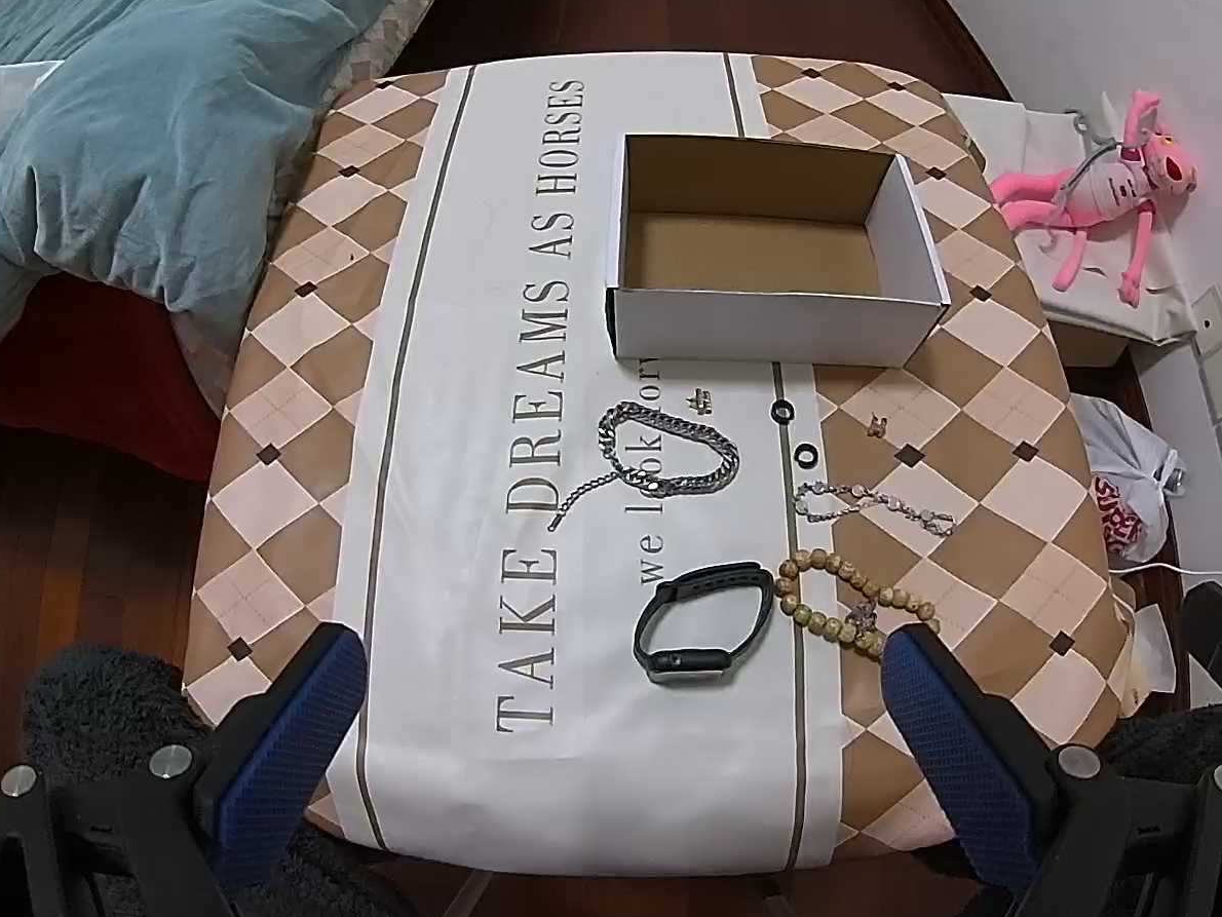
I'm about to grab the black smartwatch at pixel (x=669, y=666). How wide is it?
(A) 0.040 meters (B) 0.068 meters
(B)
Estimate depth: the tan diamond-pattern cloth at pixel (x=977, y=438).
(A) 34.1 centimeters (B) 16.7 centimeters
(A)
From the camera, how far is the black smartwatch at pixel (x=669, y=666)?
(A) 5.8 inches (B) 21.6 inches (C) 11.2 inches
(C)
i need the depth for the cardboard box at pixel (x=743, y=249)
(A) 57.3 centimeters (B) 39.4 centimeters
(B)
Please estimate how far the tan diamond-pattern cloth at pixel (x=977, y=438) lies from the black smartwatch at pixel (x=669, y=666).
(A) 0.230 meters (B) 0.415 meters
(A)
